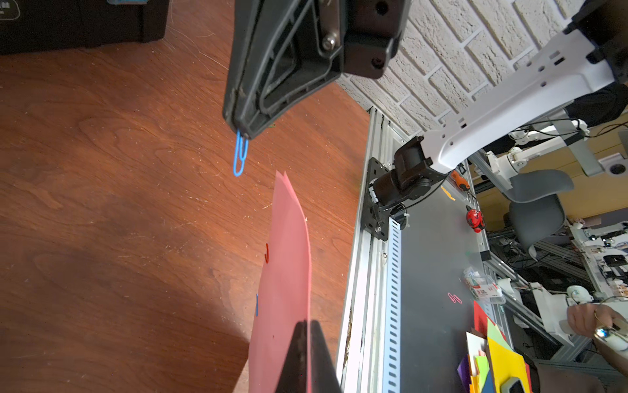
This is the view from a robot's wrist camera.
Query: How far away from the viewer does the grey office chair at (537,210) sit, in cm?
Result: Its depth is about 129.4 centimetres.
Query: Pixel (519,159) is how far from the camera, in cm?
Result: 102.6 centimetres.
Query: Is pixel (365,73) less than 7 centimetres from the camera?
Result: No
